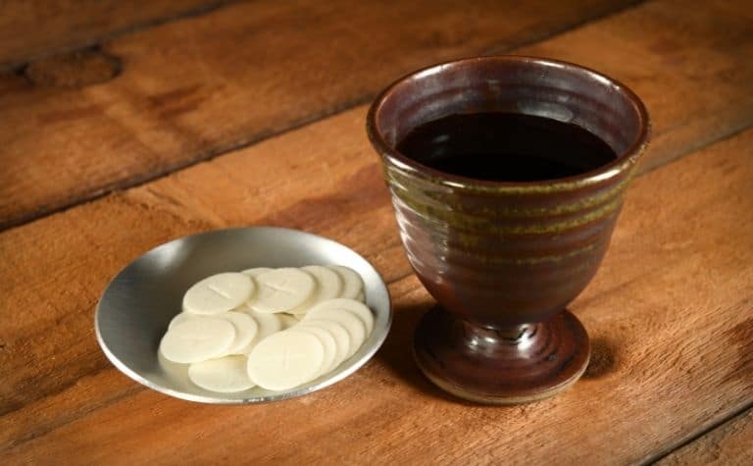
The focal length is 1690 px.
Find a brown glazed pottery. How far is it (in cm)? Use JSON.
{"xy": [505, 224], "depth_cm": 54.1}
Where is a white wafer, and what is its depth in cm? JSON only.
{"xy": [285, 360], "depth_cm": 58.1}
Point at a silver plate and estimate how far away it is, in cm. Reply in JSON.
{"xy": [194, 262], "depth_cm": 65.5}
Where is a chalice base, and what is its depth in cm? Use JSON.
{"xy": [501, 357], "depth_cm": 60.0}
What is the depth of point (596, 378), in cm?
60.3
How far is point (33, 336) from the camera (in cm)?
63.5
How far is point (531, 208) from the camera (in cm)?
53.6
